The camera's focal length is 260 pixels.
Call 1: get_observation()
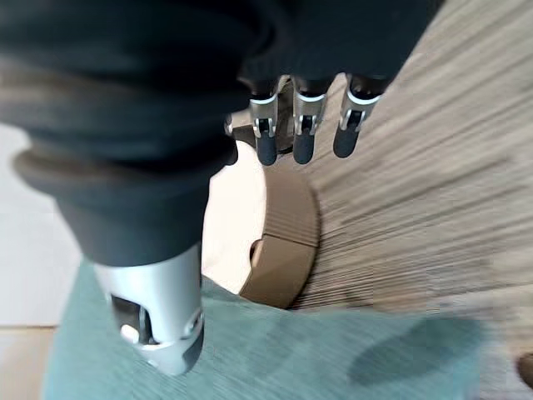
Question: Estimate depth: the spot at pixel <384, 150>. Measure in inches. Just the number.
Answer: 27.6

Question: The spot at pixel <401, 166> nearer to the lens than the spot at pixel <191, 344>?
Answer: Nope.

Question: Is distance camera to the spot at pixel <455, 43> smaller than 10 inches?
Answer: Nope.

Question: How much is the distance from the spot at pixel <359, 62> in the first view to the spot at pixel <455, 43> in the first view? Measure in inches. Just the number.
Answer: 31.8

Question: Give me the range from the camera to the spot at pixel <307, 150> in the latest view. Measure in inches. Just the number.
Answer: 7.0

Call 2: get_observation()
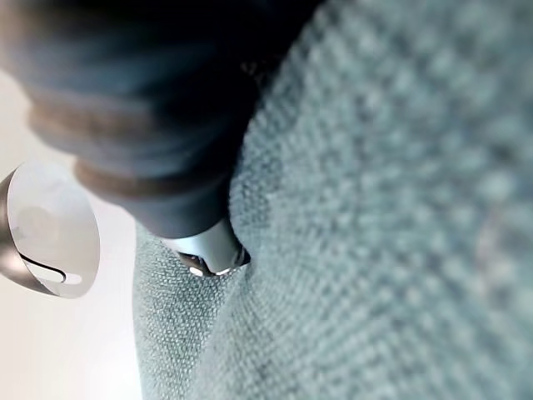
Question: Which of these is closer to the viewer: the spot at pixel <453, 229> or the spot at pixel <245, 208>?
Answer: spot at pixel <453, 229>

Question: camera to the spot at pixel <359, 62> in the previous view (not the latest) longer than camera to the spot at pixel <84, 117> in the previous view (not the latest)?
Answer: Yep.

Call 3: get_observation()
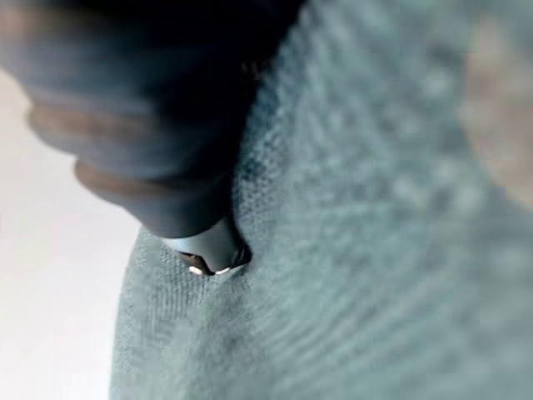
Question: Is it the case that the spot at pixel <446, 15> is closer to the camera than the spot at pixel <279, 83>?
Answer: Yep.

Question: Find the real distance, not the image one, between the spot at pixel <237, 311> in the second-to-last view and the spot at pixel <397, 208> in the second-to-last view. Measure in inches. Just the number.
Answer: 2.8

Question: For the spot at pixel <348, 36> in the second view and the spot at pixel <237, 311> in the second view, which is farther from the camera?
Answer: spot at pixel <237, 311> in the second view

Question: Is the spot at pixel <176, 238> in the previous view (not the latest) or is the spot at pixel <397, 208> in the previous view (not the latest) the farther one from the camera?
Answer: spot at pixel <176, 238> in the previous view (not the latest)

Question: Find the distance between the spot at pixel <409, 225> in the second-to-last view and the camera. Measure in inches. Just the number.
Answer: 1.7

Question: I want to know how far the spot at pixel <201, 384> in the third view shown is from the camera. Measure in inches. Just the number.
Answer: 2.6

